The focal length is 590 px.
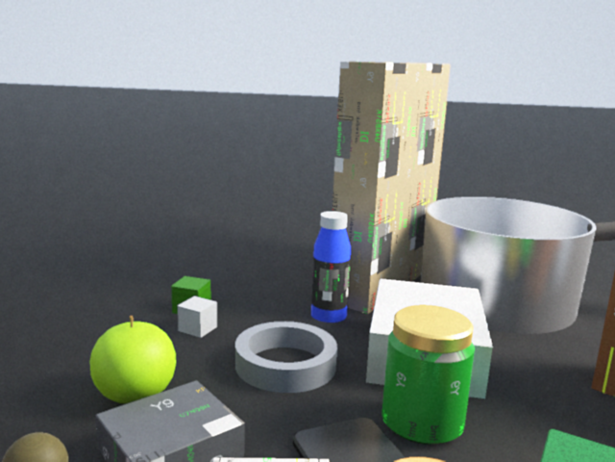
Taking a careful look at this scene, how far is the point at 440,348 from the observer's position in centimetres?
44.9

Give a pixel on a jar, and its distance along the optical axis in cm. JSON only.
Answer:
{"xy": [428, 373], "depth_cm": 45.3}

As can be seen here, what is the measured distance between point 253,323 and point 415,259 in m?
0.268

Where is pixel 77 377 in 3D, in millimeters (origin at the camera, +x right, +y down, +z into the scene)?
(-218, 139, 549)

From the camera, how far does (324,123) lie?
279.4cm

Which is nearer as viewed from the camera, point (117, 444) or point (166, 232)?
point (117, 444)

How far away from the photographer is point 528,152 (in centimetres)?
210.3

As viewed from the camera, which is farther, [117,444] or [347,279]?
[347,279]

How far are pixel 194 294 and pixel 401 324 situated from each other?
11.70 inches

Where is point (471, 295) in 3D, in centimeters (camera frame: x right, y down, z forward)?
(17.8, 7.1, 64.3)

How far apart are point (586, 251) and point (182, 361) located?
470 millimetres

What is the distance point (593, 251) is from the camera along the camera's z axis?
99.9 cm

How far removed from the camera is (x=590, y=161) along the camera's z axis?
196.0 centimetres

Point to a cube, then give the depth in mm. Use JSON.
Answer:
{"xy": [197, 317], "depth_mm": 634}

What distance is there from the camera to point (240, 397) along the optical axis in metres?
0.529

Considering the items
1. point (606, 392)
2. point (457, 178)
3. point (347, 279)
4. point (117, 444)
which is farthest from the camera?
point (457, 178)

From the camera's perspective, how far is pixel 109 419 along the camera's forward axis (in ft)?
1.436

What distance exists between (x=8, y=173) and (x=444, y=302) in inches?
47.85

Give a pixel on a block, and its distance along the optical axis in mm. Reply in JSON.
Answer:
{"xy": [189, 291], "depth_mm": 680}

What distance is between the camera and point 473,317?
1.934 feet
